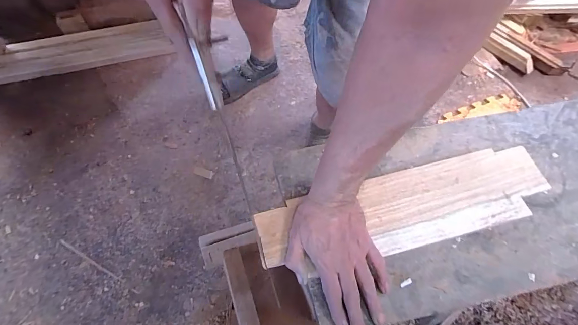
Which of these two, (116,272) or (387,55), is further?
(116,272)

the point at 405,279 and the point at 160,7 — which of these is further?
the point at 405,279

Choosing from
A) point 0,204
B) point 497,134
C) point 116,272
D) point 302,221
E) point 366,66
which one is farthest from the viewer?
point 0,204

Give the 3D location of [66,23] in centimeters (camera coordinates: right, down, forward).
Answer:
(-79.8, -49.7, 111.8)

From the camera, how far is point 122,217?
869 mm

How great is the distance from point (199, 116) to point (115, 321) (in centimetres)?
60.4

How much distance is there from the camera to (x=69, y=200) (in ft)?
2.91

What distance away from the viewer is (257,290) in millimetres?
687

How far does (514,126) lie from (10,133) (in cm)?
132.7

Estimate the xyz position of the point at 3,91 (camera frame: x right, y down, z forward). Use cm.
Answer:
(-94.5, -23.6, 103.2)

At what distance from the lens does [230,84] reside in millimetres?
1033

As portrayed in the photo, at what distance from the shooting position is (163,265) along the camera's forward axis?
0.81m

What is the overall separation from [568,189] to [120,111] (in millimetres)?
1131

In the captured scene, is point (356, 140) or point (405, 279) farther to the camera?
point (405, 279)

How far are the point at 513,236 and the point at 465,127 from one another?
189mm

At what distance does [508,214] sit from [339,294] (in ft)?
0.88

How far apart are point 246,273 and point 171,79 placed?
716 millimetres

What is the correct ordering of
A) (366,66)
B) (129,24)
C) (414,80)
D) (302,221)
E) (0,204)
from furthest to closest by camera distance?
(129,24) > (0,204) > (302,221) > (366,66) > (414,80)

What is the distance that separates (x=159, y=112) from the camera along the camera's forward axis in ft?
3.35

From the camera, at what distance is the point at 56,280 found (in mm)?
788

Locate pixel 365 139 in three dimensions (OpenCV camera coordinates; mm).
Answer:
(74, -22, 302)

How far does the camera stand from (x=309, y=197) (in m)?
0.41

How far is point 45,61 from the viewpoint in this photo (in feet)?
3.58
